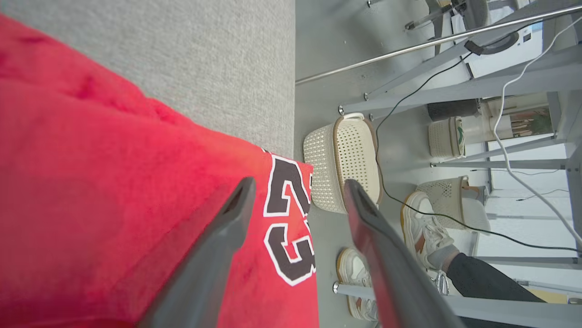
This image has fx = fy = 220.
The scene depth at pixel (x=132, y=37) is 11.2 centimeters.
The scene depth at pixel (x=144, y=32) is 11.6 centimeters.
The scene depth at pixel (x=193, y=112) is 13.7 centimeters.
The scene depth at pixel (x=118, y=54) is 10.7 centimeters.
The scene depth at pixel (x=218, y=156) is 12.6 centimeters.
The scene depth at pixel (x=129, y=38) is 11.1 centimeters.
The camera is separated from pixel (x=218, y=105) by 15.3 centimeters.
